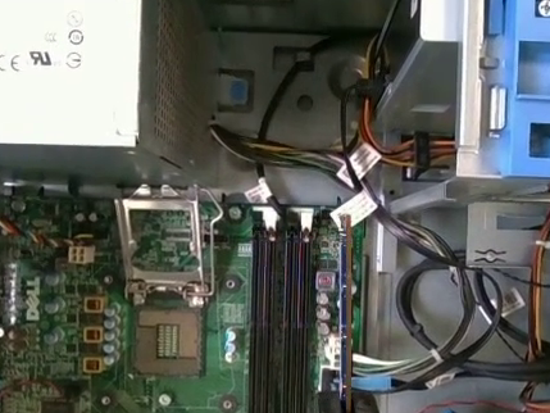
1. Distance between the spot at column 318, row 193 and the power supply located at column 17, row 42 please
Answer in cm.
18.5 centimeters
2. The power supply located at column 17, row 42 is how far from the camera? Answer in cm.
17.7 centimeters
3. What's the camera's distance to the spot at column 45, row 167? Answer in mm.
244 millimeters
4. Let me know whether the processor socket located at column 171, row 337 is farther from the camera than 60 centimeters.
nope
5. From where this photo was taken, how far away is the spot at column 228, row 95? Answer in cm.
32.6 centimeters
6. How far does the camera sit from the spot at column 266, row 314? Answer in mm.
303 millimeters
